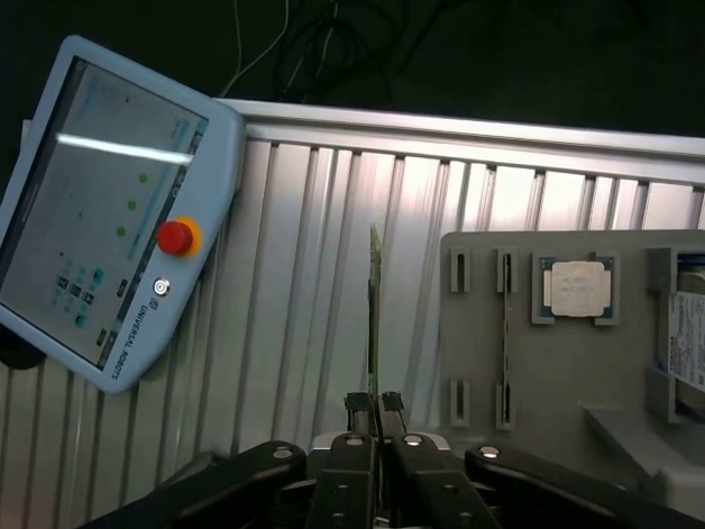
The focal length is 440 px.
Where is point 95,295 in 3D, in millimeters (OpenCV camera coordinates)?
(-250, 31, 426)

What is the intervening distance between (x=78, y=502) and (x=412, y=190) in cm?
48.8

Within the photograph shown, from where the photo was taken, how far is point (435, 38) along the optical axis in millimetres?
1190

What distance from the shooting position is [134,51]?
141.6cm

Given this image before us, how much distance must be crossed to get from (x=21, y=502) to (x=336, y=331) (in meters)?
0.42

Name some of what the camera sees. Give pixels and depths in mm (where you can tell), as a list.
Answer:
- red stop button (175,234): 379 mm
- thin green ram stick (375,300)

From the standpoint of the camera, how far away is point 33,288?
0.44 m

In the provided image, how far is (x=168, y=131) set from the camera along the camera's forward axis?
40.6 cm

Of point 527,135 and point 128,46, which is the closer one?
point 527,135

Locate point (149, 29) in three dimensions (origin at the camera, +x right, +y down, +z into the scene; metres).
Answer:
(-0.649, -0.752, 1.409)

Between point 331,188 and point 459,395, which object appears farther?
point 331,188

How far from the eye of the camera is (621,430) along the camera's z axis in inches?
12.32

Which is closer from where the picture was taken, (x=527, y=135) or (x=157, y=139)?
(x=527, y=135)

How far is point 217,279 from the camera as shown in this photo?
0.43 meters

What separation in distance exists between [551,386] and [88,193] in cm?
46.1

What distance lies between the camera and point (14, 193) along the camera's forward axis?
445 mm

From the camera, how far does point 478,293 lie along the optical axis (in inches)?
14.74
